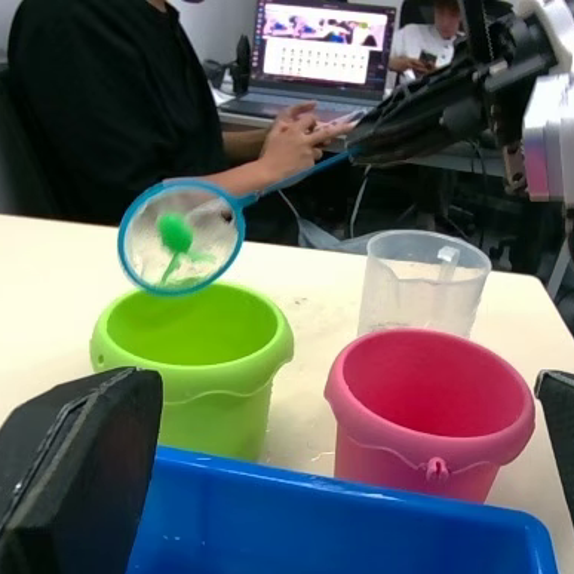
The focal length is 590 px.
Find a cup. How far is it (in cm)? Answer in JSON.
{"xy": [184, 344], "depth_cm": 36.4}
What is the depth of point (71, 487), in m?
0.060
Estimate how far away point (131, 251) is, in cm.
32.9
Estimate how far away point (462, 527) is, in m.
0.244
